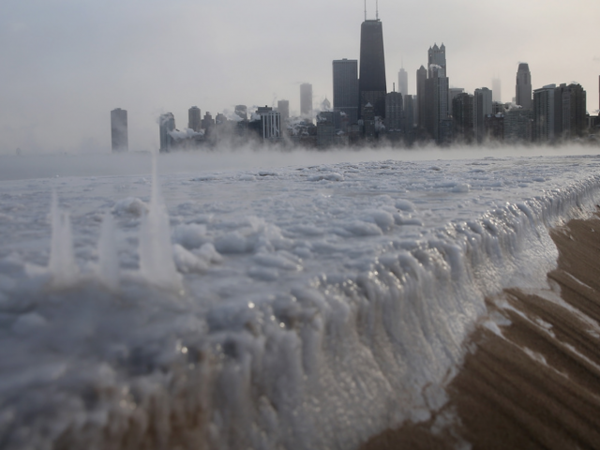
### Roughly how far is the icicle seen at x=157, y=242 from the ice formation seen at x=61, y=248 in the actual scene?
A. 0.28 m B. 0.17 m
B

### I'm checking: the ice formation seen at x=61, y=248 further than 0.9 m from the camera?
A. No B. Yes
B

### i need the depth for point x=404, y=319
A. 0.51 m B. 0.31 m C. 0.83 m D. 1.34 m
D

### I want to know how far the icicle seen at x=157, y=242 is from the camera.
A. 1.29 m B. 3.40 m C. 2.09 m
A

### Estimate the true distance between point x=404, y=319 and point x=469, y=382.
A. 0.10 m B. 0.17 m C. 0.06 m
B

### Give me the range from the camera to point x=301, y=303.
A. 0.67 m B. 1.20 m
B

